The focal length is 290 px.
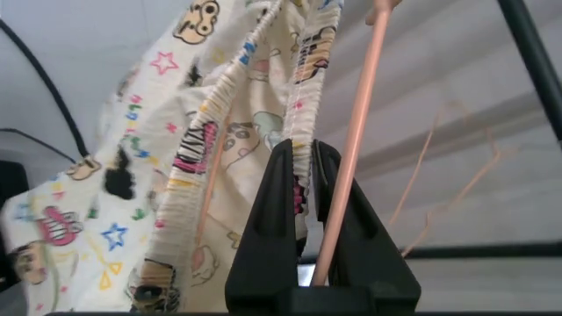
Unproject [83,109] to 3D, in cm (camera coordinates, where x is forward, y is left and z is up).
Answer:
(100.5, 70.4, 17.4)

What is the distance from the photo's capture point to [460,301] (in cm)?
85.7

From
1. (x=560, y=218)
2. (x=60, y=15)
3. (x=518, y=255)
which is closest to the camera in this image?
(x=518, y=255)

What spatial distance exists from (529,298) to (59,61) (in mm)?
1637

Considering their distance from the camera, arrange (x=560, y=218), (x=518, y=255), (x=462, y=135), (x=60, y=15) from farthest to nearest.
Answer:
(x=60, y=15), (x=462, y=135), (x=560, y=218), (x=518, y=255)

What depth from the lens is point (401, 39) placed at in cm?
97.7

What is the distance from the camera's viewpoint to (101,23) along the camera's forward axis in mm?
1124

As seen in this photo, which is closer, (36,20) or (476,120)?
(476,120)

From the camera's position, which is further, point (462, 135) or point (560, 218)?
point (462, 135)

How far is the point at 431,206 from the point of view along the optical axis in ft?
2.989

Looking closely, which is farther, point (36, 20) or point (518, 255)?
point (36, 20)

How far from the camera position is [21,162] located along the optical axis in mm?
677

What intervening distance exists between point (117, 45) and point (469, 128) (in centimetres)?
131.1

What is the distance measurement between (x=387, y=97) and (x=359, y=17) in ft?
1.138

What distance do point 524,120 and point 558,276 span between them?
1.292 feet

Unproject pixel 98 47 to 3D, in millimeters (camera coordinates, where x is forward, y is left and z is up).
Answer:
(1094, 709, 430)

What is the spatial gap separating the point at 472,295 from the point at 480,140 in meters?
0.461

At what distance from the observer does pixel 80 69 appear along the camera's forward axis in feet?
3.387

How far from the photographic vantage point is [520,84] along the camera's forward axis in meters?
0.728

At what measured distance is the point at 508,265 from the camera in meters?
0.750

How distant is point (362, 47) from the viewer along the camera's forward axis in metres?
1.092

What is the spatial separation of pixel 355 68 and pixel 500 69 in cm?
48.1

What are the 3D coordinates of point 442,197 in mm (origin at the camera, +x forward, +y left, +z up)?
(886, -511, -124)
